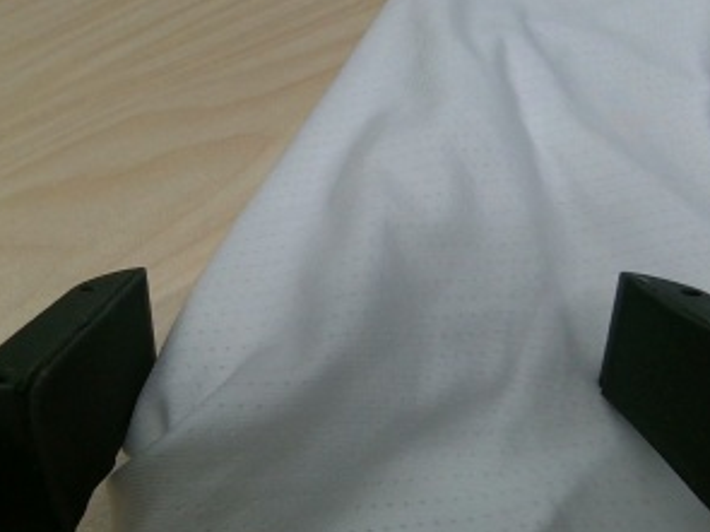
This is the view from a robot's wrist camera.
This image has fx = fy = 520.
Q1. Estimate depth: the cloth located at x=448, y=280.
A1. ~10.1 centimeters

